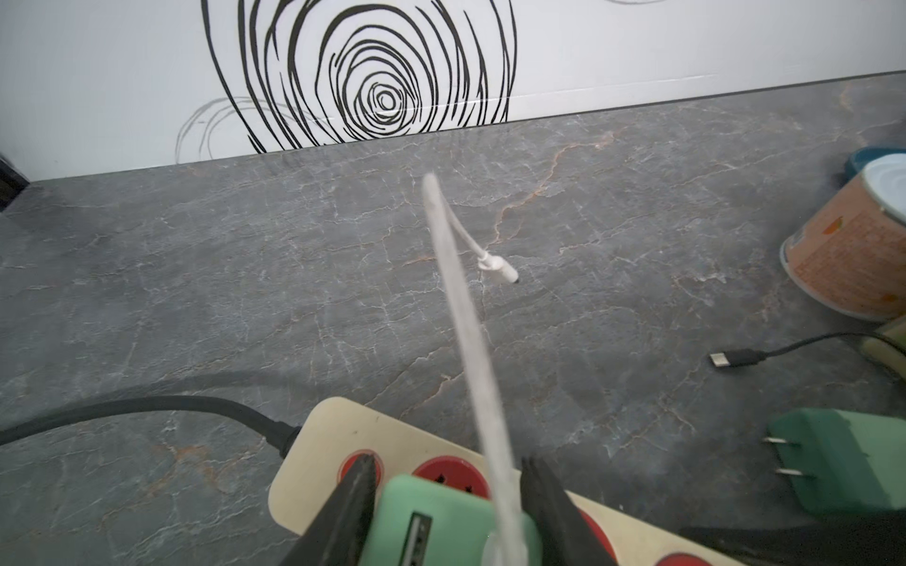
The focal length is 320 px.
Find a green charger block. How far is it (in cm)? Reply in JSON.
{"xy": [432, 523], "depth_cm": 7.6}
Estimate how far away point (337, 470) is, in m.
0.125
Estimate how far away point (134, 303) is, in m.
0.239
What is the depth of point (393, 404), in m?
0.187
